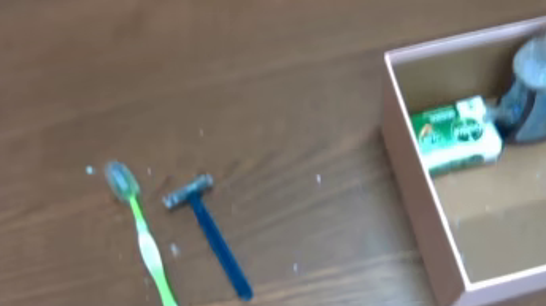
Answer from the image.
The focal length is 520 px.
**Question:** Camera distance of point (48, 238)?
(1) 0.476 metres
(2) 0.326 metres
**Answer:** (1)

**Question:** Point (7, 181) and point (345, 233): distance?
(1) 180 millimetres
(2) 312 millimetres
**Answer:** (2)

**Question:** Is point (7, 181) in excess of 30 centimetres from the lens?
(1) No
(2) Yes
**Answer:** (2)

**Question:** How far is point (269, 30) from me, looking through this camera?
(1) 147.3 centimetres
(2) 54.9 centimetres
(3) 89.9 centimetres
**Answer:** (2)

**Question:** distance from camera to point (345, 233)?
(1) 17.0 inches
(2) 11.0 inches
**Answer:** (1)

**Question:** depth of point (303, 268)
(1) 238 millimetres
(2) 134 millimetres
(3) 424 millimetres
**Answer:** (3)

